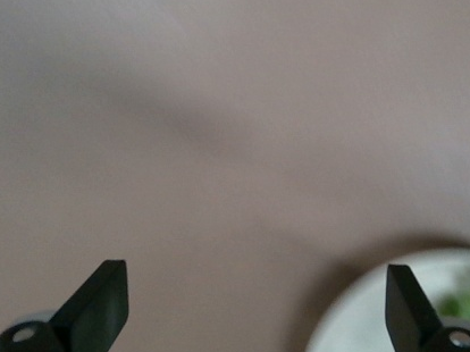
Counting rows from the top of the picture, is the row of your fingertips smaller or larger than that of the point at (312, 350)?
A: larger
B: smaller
B

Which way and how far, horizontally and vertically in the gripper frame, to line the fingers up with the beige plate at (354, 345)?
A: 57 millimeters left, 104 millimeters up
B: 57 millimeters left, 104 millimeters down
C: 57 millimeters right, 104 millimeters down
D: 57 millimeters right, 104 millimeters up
C

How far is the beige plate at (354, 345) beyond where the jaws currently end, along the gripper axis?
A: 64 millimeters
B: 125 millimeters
B

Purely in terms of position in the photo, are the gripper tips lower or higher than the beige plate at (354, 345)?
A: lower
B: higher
B

